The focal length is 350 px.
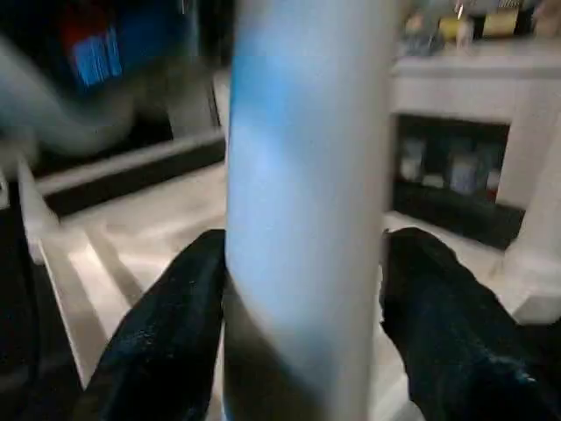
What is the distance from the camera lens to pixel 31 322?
14.81 inches

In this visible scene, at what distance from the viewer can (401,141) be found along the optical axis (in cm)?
74.9

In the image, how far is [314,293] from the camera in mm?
88

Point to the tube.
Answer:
(302, 202)
